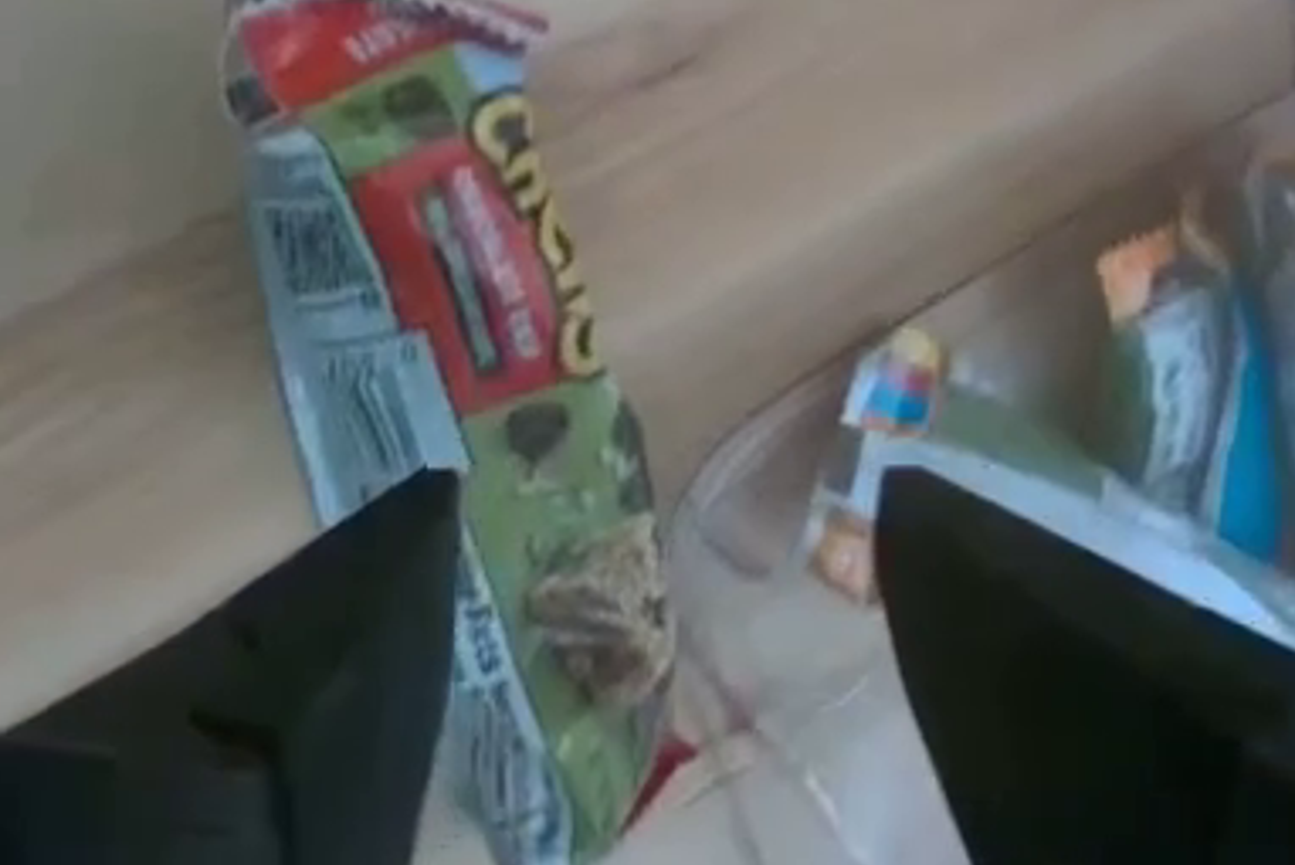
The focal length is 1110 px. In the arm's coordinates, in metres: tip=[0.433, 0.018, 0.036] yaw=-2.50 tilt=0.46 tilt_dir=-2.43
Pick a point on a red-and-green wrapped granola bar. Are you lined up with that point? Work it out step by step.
Red-and-green wrapped granola bar: at (462, 439)
Spot straight below the gripper: (581, 433)
Gap right in the image ≈ -0.015 m
Gap up in the image ≈ 0.002 m
Image right, in the arm's axes = (cos(yaw), sin(yaw)) = (cos(-2.50), sin(-2.50)) = (-0.801, -0.598)
Image up, in the arm's axes = (-sin(yaw), cos(yaw)) = (0.598, -0.801)
Move = gap right * image right + gap up * image up = -0.015 * (-0.801, -0.598) + 0.002 * (0.598, -0.801) = (0.013, 0.007) m
Target = tip + move = (0.433, 0.018) + (0.013, 0.007) = (0.446, 0.025) m
Distance to move = sqrt(0.013^2 + 0.007^2) = 0.015 m
Lined up (within 0.02 m)? 0.015 < 0.02, so yes
